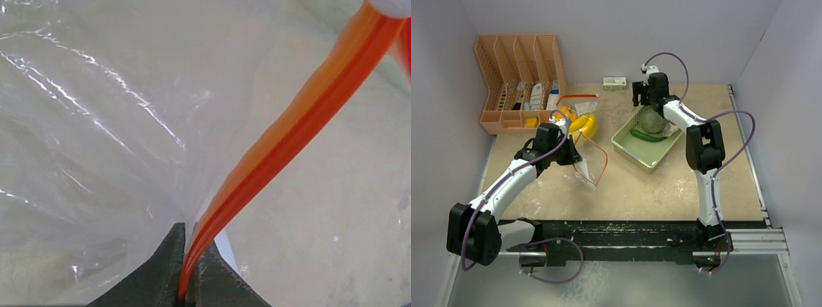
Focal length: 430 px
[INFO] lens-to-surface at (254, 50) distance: 28.0 centimetres
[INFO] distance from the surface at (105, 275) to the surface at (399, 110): 26.5 centimetres
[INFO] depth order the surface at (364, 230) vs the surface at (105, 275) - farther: the surface at (364, 230)
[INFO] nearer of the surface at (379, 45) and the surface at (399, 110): the surface at (379, 45)
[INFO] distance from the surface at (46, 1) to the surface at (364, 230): 29.2 centimetres
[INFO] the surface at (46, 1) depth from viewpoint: 22.1 centimetres
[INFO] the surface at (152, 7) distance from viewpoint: 24.6 centimetres
